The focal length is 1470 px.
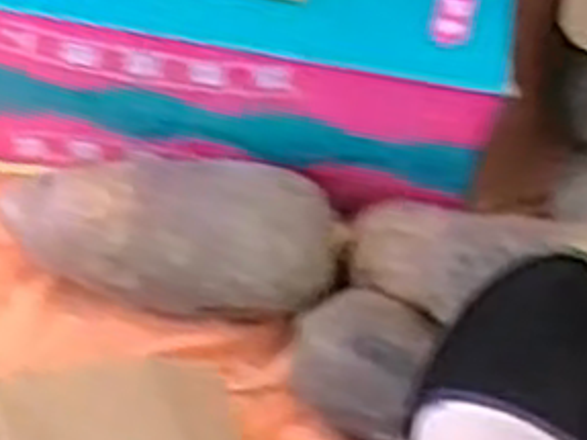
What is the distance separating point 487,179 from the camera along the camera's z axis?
31.78 inches

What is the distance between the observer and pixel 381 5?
0.695 meters

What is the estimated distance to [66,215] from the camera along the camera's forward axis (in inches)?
28.11

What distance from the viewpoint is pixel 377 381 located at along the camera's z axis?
2.232 ft

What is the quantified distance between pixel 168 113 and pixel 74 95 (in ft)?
0.155

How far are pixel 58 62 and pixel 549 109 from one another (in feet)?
0.877

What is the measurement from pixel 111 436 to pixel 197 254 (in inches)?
13.45

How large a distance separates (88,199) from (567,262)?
0.753 ft

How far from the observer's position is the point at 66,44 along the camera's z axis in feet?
2.254

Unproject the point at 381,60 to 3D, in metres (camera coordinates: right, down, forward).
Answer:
(0.040, -0.073, 0.680)

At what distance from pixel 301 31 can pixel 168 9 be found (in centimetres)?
6.3

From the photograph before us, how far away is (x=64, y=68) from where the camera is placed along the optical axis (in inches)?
27.37

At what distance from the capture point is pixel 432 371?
64.7cm

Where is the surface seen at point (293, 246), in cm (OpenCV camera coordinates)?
(0.0, 1.2, 69.0)

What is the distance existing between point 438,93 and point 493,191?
132 mm

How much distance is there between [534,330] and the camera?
635mm

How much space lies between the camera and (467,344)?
64.2 cm

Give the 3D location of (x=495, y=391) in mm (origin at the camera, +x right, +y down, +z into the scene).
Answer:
(86, 73, 635)
